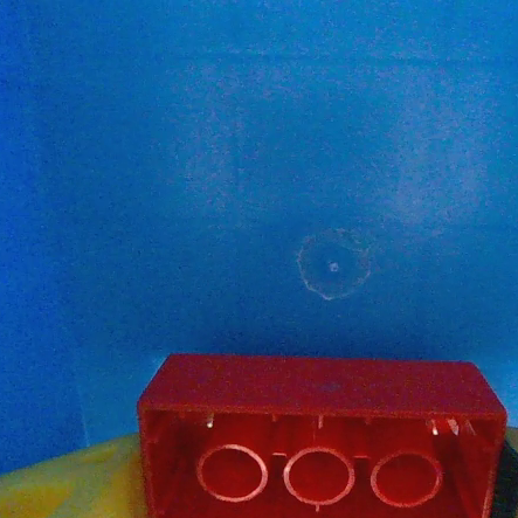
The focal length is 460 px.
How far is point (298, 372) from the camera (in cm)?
8.8
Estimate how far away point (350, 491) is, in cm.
8.8
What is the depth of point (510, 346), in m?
0.107
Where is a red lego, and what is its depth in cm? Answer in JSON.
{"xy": [278, 458], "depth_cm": 8.8}
